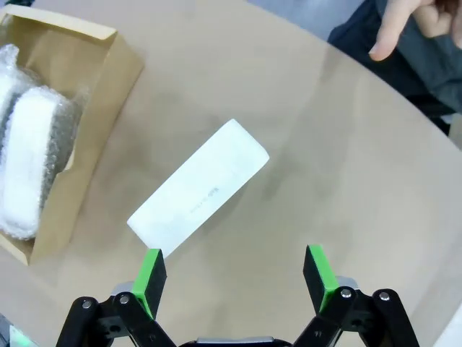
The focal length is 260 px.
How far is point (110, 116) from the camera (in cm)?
25.7
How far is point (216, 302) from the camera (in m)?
0.294
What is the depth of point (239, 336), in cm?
29.9
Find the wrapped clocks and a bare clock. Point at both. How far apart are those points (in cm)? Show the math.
Wrapped clocks: at (28, 144), depth: about 19.7 cm
Bare clock: at (199, 189), depth: about 21.3 cm
Offset across the image: about 17.3 cm
Depth offset = 21.3 - 19.7 = 1.6 cm
Total distance = sqrt(offset across the image^2 + depth offset^2) = sqrt(17.3^2 + 1.6^2) = 17.4 cm
